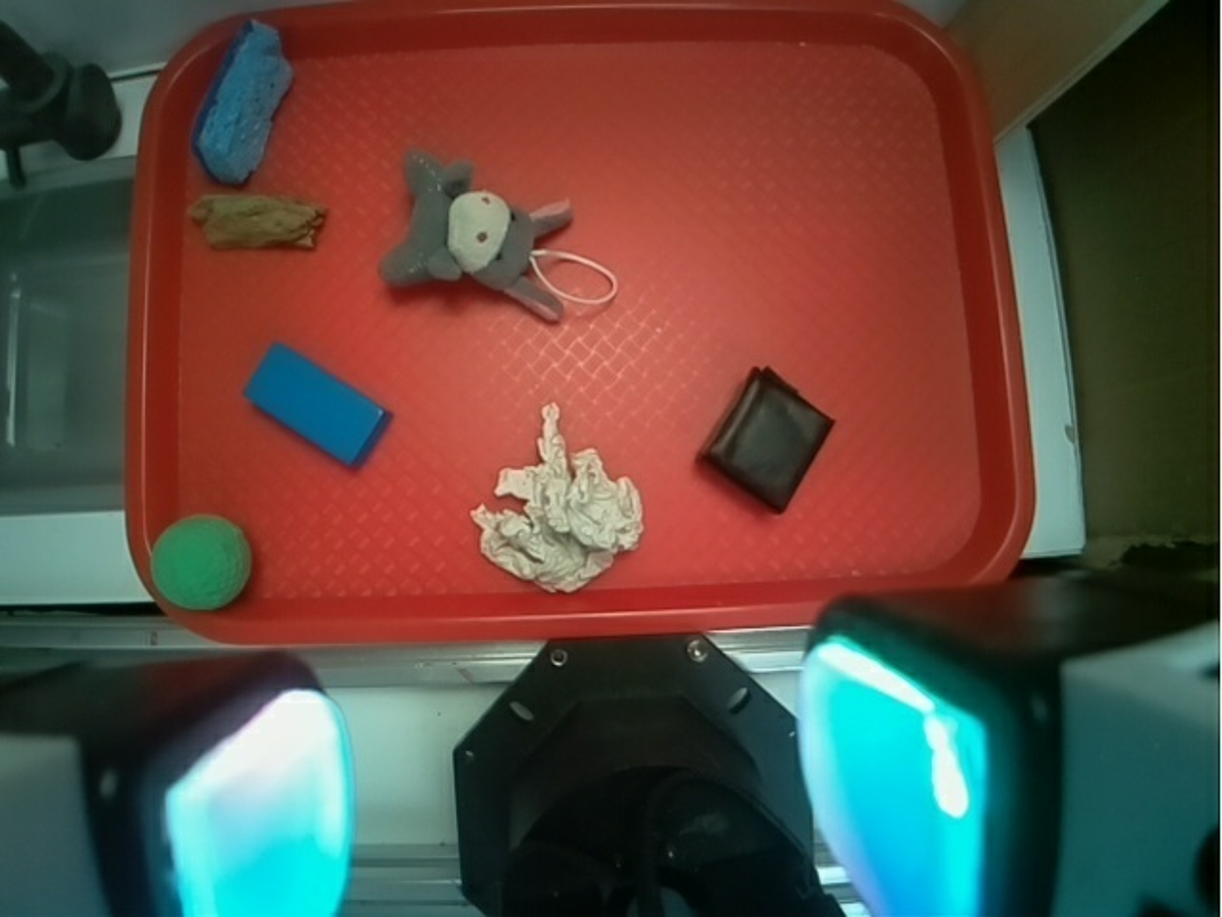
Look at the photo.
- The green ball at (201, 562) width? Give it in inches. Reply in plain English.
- The green ball at (201, 562) is approximately 1.6in in width.
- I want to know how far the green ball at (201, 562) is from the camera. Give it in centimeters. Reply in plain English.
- The depth of the green ball at (201, 562) is 25.3cm.
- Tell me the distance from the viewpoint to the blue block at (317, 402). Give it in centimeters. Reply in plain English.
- From the lens, the blue block at (317, 402) is about 27.9cm away.
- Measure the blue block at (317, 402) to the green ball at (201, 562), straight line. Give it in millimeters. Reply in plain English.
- The distance separating the blue block at (317, 402) and the green ball at (201, 562) is roughly 83mm.
